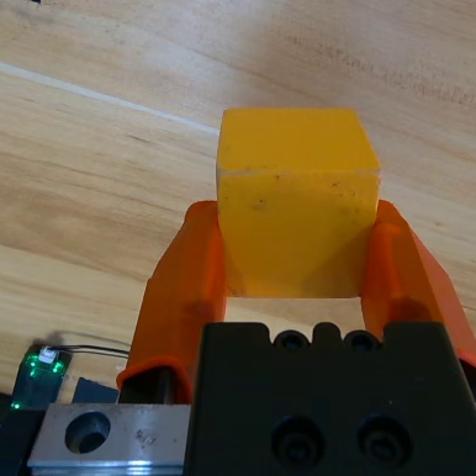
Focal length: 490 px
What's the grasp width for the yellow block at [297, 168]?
41 millimetres

